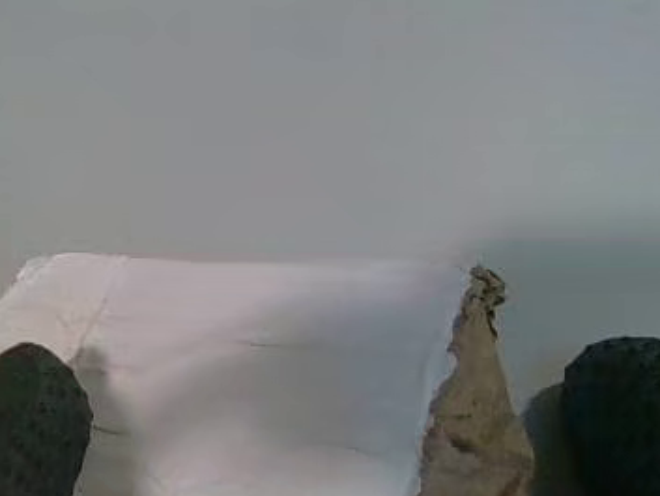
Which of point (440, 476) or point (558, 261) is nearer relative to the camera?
point (440, 476)

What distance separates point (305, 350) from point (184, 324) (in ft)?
0.07

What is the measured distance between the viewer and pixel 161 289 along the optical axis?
0.12m

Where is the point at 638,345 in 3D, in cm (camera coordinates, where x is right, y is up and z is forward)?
(3.3, -1.1, 8.6)

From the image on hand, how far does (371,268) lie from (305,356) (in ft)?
0.06

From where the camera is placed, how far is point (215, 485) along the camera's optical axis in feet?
0.30

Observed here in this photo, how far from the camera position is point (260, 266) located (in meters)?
0.11

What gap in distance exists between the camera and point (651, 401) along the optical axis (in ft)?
0.26

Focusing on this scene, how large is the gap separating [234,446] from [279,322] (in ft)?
0.06

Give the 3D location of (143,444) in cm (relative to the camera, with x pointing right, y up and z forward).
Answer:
(-2.5, -2.6, 9.8)

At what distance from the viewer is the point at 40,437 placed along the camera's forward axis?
0.08 metres

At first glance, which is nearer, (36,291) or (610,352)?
(610,352)

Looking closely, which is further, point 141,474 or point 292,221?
point 292,221

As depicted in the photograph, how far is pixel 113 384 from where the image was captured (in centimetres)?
10.5

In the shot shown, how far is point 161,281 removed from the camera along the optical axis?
118 mm

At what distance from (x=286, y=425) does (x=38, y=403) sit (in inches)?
1.24

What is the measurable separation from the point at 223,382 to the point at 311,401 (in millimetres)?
13

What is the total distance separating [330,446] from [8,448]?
0.126ft

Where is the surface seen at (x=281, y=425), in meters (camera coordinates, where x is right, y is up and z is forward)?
(-0.006, -0.023, 0.095)

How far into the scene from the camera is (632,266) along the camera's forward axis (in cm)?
11.2

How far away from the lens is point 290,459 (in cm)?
9.1
